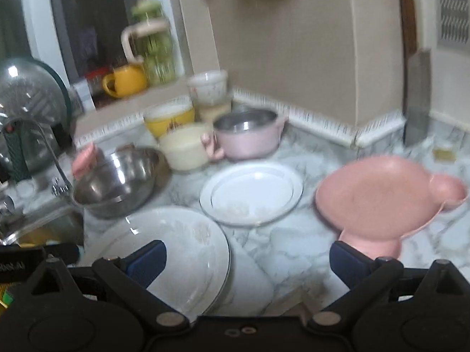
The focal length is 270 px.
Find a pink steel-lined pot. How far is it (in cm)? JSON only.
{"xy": [248, 138], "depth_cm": 44.9}
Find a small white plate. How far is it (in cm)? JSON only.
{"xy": [251, 193], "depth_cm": 41.8}
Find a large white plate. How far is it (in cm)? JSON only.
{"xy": [177, 245], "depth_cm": 33.0}
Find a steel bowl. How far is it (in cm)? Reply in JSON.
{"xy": [119, 181], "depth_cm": 49.2}
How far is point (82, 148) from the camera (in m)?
0.60
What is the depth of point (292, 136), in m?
0.52
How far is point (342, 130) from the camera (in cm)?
41.7
